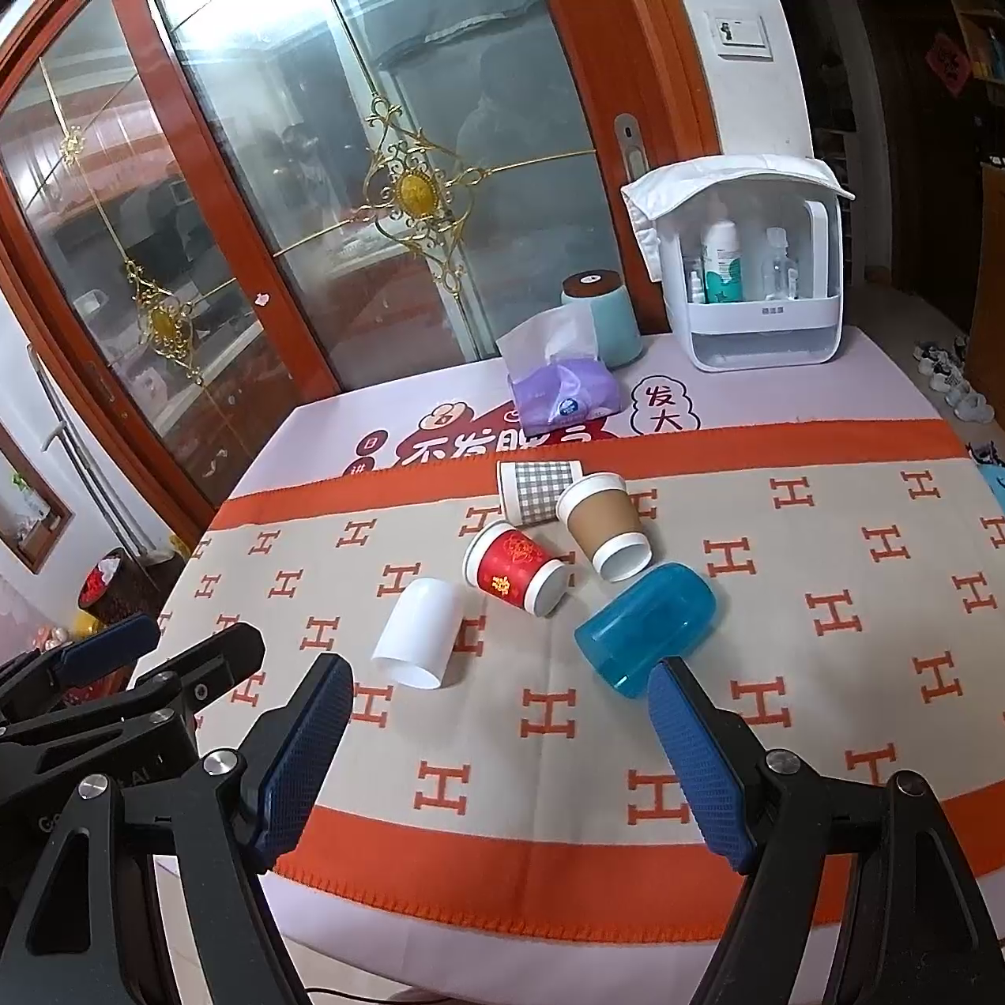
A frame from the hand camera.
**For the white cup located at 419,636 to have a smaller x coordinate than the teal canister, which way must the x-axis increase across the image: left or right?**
right

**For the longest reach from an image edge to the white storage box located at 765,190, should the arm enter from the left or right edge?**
left

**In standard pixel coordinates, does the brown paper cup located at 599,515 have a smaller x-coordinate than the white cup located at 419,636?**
no

